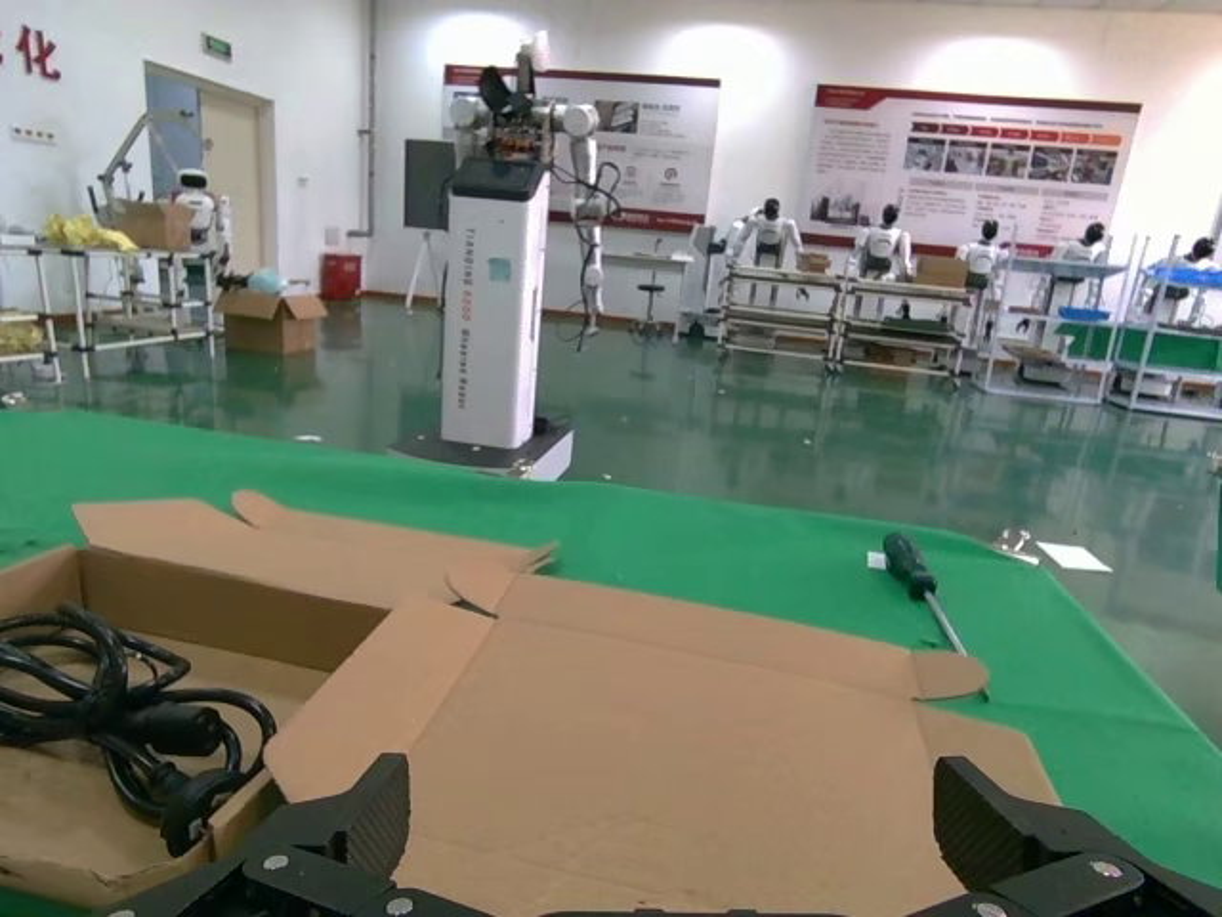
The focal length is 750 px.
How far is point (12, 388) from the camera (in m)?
3.773
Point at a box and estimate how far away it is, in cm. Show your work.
Position in the image: (264, 323)
Endpoints: (227, 320), (318, 326)
Apparent size = √((318 − 227)² + (326 − 320)²) = 91 px
True size ≈ 61.1 cm
Distance = focal length × true size / apparent size = 750 × 61.1 / 91 = 503.6 cm
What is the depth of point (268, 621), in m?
0.467
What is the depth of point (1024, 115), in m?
5.851
